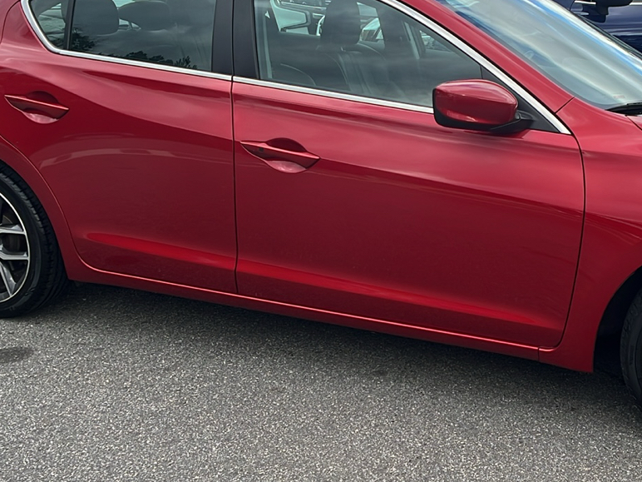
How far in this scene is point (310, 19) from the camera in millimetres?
3549

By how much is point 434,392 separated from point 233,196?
1.07 metres

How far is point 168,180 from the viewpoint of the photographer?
3704 millimetres

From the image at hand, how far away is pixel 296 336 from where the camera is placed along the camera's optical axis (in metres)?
4.06

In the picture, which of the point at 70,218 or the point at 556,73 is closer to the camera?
the point at 556,73

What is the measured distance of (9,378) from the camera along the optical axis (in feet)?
12.3

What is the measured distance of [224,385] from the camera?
11.9 ft

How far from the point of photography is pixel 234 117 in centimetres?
354

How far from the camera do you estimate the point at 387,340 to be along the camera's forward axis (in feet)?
13.1

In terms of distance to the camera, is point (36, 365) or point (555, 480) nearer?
point (555, 480)

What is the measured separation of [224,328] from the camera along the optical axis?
4.18m

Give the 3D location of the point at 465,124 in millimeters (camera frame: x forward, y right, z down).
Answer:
(3098, 487, -393)

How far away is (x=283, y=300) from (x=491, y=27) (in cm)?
131

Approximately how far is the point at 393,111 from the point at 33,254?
1.76 metres

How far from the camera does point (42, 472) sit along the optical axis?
10.1ft

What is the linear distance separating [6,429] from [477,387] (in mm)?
1688

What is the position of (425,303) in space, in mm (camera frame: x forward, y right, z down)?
(3335, 377, 225)

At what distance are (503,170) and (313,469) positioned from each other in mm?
1161

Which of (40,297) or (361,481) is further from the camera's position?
(40,297)

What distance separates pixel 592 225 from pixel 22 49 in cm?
248

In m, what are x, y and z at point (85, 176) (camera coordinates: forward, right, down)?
(3.88, -0.94, -0.26)

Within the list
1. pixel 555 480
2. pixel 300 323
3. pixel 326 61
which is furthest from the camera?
pixel 300 323

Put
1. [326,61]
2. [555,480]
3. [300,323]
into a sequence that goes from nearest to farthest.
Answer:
[555,480] < [326,61] < [300,323]
